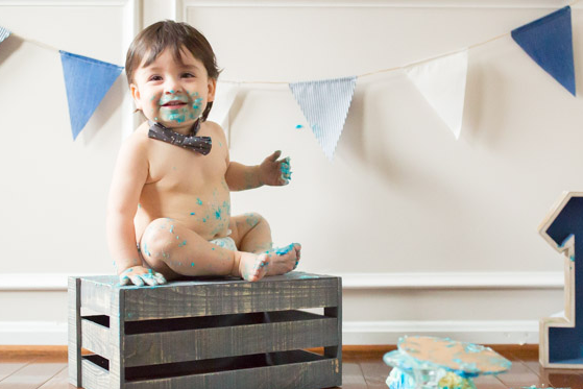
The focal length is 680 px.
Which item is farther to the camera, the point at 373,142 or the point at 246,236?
the point at 373,142

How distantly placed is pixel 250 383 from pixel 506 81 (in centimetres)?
130

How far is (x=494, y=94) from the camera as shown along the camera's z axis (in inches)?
87.2

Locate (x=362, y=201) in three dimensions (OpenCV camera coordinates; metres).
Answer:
(0.23, 0.02, 2.21)

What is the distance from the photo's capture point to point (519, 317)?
2194mm

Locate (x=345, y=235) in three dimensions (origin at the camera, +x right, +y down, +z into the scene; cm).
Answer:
(18, 13, 221)

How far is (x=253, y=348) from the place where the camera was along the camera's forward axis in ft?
5.28

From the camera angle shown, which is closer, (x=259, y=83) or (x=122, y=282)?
(x=122, y=282)

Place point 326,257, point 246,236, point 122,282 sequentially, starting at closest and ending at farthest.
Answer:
point 122,282 < point 246,236 < point 326,257

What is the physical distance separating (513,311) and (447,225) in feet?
1.14

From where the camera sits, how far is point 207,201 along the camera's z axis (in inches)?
68.5

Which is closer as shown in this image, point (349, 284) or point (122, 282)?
point (122, 282)

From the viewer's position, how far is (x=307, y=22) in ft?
7.31

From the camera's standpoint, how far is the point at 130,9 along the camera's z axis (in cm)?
222

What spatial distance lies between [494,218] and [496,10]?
688 millimetres

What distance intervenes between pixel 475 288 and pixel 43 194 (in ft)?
4.71

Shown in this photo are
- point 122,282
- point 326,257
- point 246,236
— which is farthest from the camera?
point 326,257

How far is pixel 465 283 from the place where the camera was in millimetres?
2177

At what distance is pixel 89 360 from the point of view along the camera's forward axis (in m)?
1.78

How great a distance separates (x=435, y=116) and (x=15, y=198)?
1.40m

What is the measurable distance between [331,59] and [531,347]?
1.14 m

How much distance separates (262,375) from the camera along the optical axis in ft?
5.28

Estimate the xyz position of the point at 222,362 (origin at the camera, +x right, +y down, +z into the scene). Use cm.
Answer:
(-17, 43, 174)
